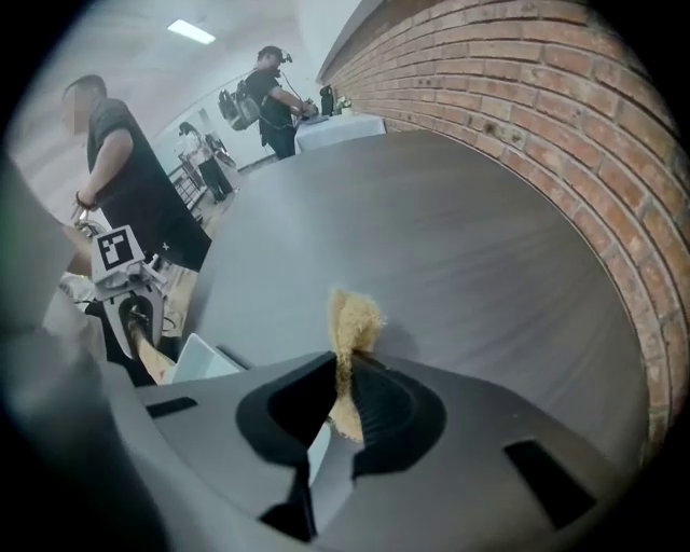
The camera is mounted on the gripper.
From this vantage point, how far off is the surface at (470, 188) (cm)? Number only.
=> 26.2
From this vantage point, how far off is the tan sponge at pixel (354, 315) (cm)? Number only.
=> 10.5
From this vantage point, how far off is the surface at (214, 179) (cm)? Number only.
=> 245.8
